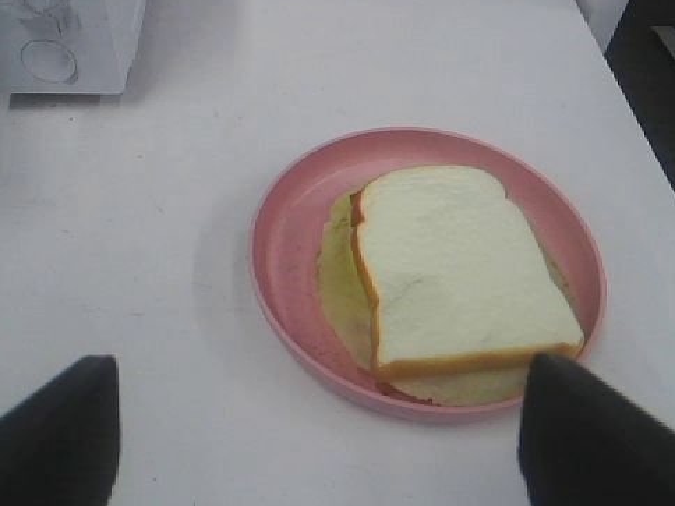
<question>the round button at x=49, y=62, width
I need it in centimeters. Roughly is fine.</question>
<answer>4</answer>
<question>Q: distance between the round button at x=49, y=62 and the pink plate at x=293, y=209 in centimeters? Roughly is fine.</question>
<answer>20</answer>
